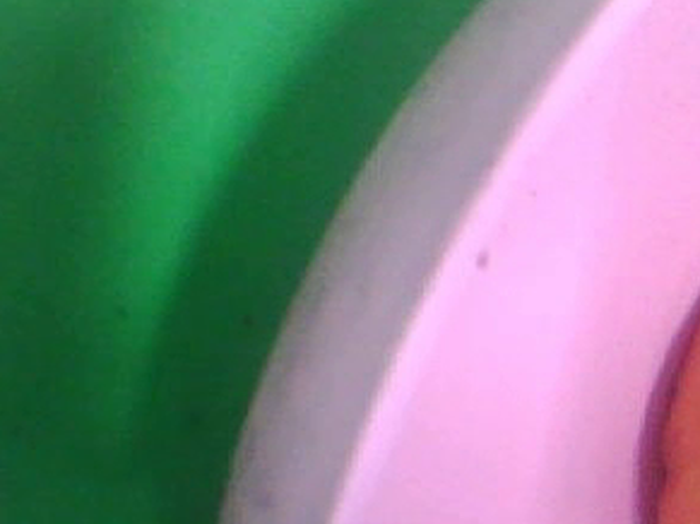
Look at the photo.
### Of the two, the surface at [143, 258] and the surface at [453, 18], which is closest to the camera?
the surface at [143, 258]

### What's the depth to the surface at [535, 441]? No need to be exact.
14 cm

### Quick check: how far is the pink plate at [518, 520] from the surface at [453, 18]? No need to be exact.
6 cm

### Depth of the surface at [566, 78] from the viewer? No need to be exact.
9 cm

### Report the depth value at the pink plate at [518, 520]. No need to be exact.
14 cm

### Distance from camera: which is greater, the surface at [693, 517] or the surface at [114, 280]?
the surface at [693, 517]

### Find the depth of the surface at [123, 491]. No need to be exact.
13 cm

